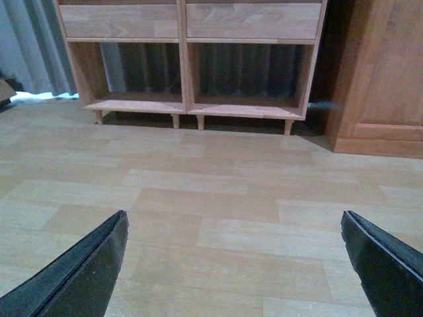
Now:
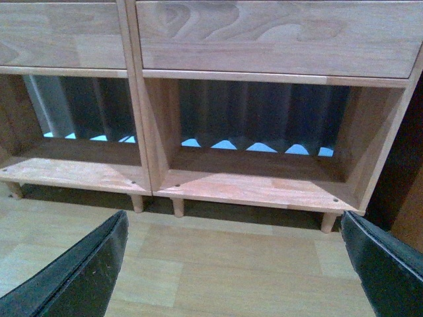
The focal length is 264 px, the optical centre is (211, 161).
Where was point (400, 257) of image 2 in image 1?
on the gripper
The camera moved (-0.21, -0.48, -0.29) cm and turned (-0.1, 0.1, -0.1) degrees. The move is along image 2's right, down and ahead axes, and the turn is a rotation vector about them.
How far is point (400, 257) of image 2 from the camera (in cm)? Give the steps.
Same point in image 1: it moves with the camera, so can't triangulate
Depth: about 7.4 cm
